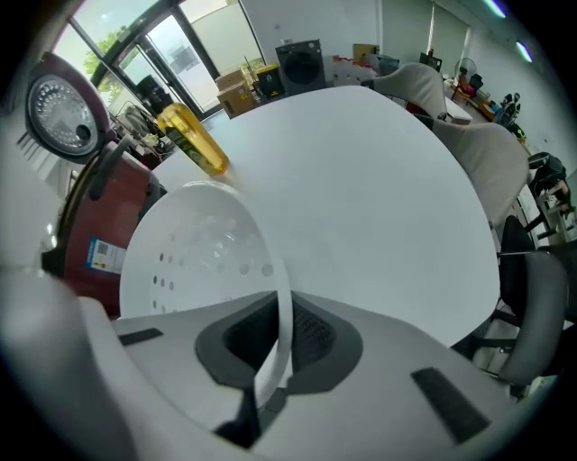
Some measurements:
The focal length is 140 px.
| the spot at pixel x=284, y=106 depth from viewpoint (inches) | 11 |
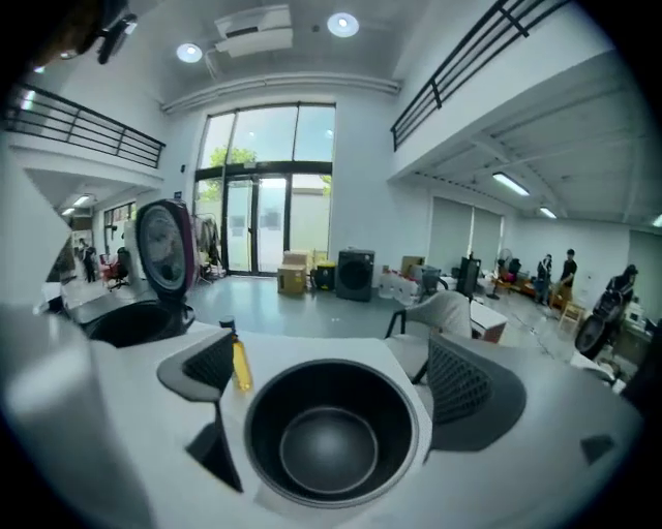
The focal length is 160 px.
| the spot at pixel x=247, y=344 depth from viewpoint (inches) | 19 |
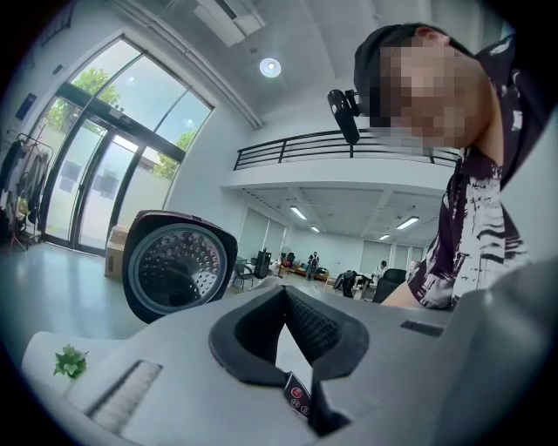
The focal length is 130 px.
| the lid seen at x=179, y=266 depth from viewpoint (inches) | 10 |
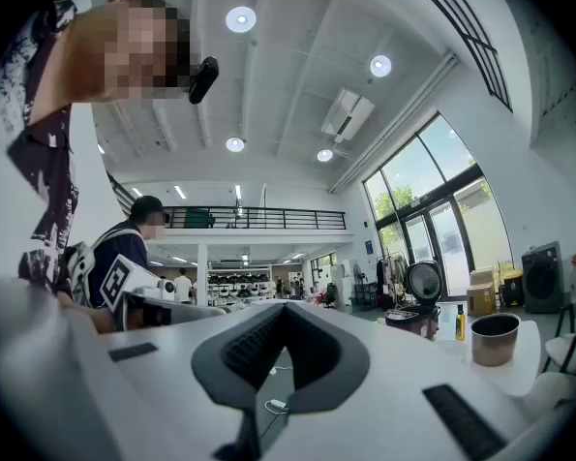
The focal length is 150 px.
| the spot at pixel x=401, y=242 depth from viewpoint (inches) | 150 |
